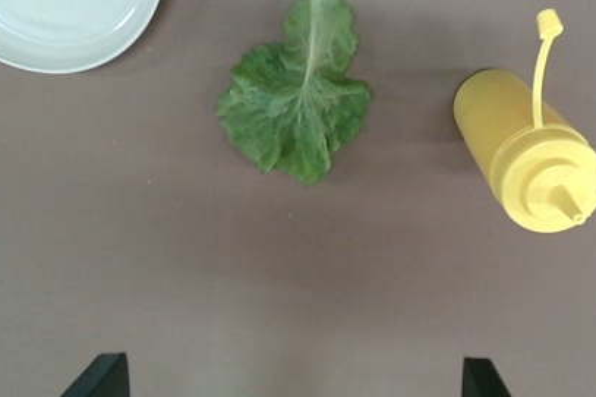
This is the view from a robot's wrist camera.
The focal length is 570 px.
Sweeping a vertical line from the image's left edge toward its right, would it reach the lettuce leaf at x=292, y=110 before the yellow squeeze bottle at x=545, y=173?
yes
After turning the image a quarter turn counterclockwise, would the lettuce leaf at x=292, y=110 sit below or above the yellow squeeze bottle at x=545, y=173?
below
